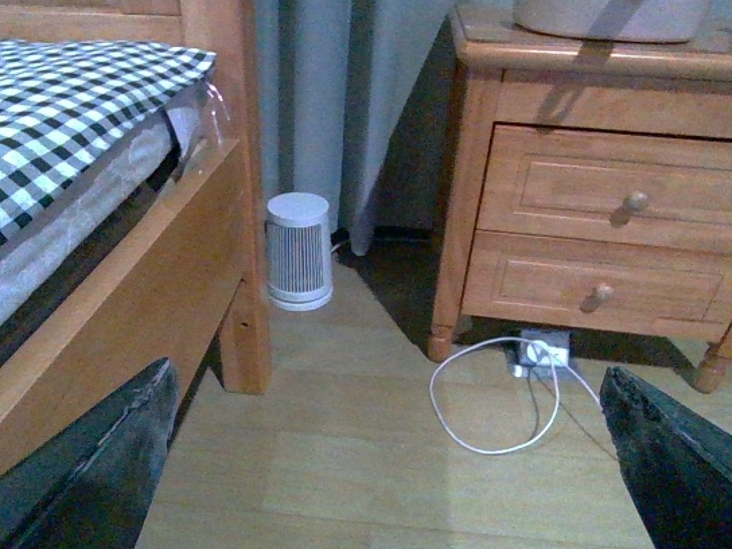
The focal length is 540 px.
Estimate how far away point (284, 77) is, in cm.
95.2
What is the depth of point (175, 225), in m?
0.432
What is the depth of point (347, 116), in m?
1.014
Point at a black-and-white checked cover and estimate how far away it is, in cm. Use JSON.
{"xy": [11, 115], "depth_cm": 32.2}
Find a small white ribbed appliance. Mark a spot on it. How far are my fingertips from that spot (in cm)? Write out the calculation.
Where the fingertips would meet: at (388, 382), depth ≈ 10.2 cm
Small white ribbed appliance: at (298, 215), depth ≈ 93.3 cm
Ahead = object depth − fingertip depth = 93.3 − 10.2 = 83.1 cm
Right of the fingertips ≈ -8.4 cm
Down from the fingertips ≈ -11.3 cm
Straight-line distance = √(ahead² + right² + down²) = √(83.1² + (-8.4)² + (-11.3)²) = 84.3 cm
